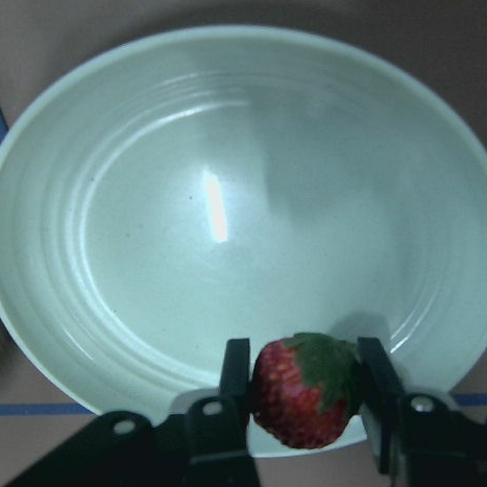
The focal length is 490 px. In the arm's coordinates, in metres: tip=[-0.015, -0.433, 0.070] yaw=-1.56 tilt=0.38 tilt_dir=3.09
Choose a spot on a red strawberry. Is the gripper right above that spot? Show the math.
Red strawberry: at (305, 388)
Where the gripper would land: (305, 367)
Offset right in the image ~ -0.001 m
Offset up in the image ~ 0.012 m (as if seen from straight overhead; perspective puts the point's pixel below the landing spot)
Image right, in the arm's axes = (cos(yaw), sin(yaw)) = (cos(-1.56), sin(-1.56)) = (0.011, -1.000)
Image up, in the arm's axes = (-sin(yaw), cos(yaw)) = (1.000, 0.011)
Move = offset right * image right + offset up * image up = -0.001 * (0.011, -1.000) + 0.012 * (1.000, 0.011) = (0.012, 0.001) m
Target = tip + move = (-0.015, -0.433) + (0.012, 0.001) = (-0.003, -0.432) m
Length of the move = sqrt(0.012**2 + 0.001**2) = 0.012 m
Lined up (within 0.02 m)? 0.012 < 0.02, so yes
